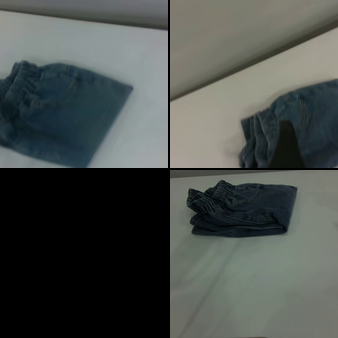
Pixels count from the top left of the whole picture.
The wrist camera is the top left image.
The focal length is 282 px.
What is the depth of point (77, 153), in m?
0.535
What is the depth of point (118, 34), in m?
0.614
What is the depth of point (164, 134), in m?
0.536
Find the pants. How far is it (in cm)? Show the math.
Position in the image: (55, 116)
Endpoints: (31, 156), (62, 63)
Apparent span = √((62 − 31)² + (156 − 63)²) = 98 px
Physical span ≈ 21.0 cm
Distance = focal length × physical span / apparent span = 282 × 21.0 / 98 = 60.4 cm
